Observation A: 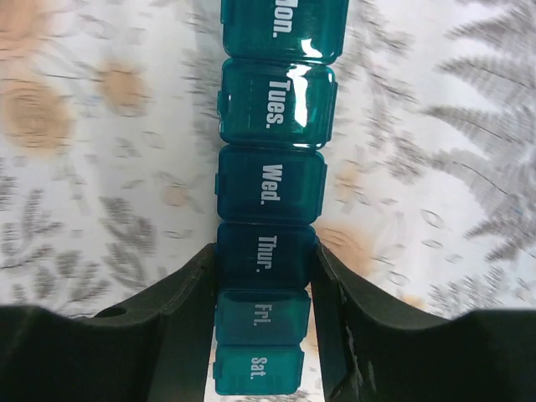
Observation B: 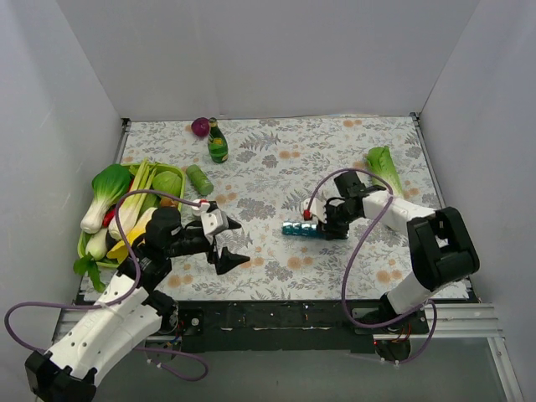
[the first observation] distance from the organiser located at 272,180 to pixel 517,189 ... 12.2 cm
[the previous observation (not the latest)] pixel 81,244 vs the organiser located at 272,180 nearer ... the organiser located at 272,180
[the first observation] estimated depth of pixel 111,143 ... 13.6 cm
